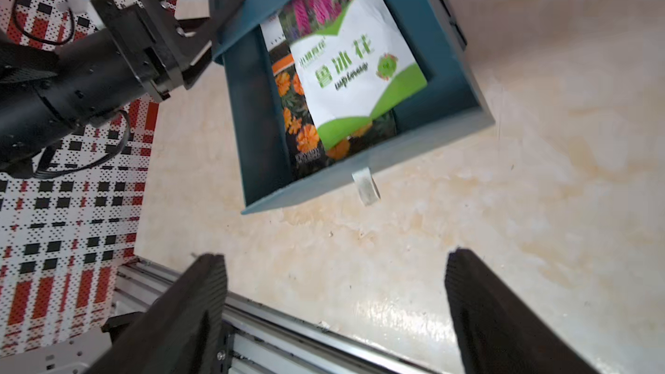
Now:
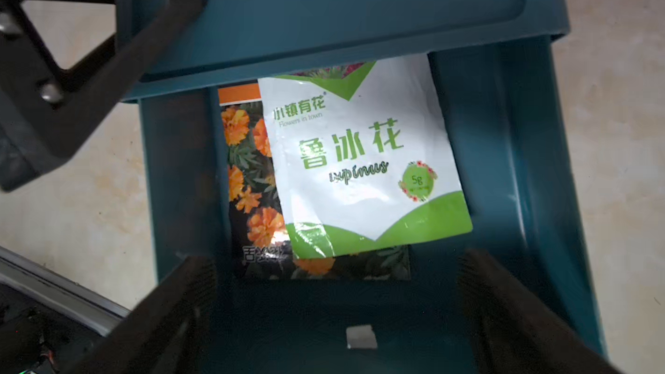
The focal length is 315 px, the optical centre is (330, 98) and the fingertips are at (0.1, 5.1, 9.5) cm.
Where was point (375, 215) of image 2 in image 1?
[366, 100]
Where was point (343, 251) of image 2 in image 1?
[352, 132]
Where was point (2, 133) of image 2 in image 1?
[164, 43]
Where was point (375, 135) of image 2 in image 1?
[355, 49]
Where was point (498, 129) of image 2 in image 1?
[432, 16]
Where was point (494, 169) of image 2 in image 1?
[441, 42]
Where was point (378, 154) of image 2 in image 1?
[360, 60]
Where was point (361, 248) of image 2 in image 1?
[362, 126]
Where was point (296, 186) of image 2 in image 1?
[318, 101]
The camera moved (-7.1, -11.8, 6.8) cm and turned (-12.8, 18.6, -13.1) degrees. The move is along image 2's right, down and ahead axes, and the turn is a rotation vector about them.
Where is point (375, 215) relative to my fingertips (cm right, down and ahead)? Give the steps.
Same point in image 1: (366, 100)
Lens distortion: small
Without the rotation = (366, 100) rotated by (12.8, -18.6, 13.1) degrees = (270, 24)
Parallax in y = 24 - 215 = -191 px
Pixels from centre = 24 - 98 = -74 px
Depth = (focal length × move down - pixels from centre × move ahead) / parallax = (315 × (-11.8) - (-74) × 6.8) / (-191) = (-3717 - (-503.2)) / (-191) = -3213.8 / (-191) = 16.8 cm
Right of the camera ≈ 2.4 cm
Down from the camera ≈ 5.9 cm
From the fingertips = (right, down, depth) - fingertips = (2.4, 5.9, 16.8) - (0.1, 5.1, 9.5) = (2.3, 0.8, 7.3) cm
Between the fingers? no
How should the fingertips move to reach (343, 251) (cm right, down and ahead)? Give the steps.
Same point in image 1: (352, 132)
Lens distortion: small
Without the rotation = (352, 132) rotated by (12.8, -18.6, 13.1) degrees = (248, 53)
Parallax in y = 53 - 251 = -198 px
Pixels from centre = 53 - 98 = -45 px
Depth = (focal length × move down - pixels from centre × move ahead) / parallax = (315 × (-11.8) - (-45) × 6.8) / (-198) = (-3717 - (-306)) / (-198) = -3411 / (-198) = 17.2 cm
Right of the camera ≈ 0.7 cm
Down from the camera ≈ 7.8 cm
From the fingertips = (right, down, depth) - fingertips = (0.7, 7.8, 17.2) - (0.1, 5.1, 9.5) = (0.6, 2.7, 7.7) cm
Between the fingers? no
